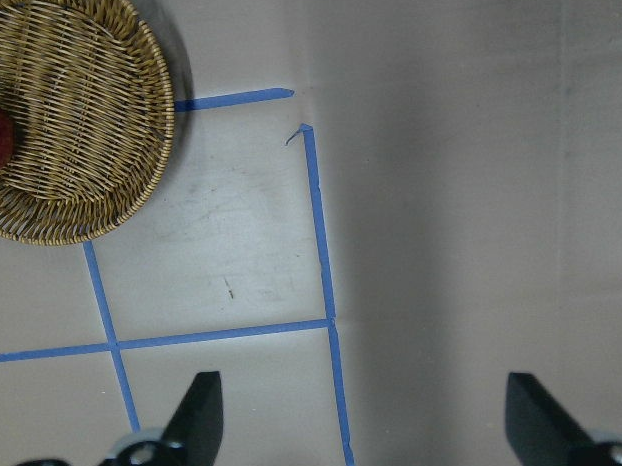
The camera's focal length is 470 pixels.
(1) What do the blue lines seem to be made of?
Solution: They seem to be made of strips of tape.
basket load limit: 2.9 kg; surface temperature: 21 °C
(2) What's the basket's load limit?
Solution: The basket's load limit is 2.9 kg.
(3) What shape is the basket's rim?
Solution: The part of the rim in view is rounded.
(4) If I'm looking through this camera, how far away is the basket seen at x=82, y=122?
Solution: 17.3 inches
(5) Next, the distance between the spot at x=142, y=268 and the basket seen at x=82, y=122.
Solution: 6.0 inches
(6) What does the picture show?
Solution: A pale, scuffed surface marked with blue lines, with a woven basket holding something red at the upper left and dark gripper fingers at the bottom.
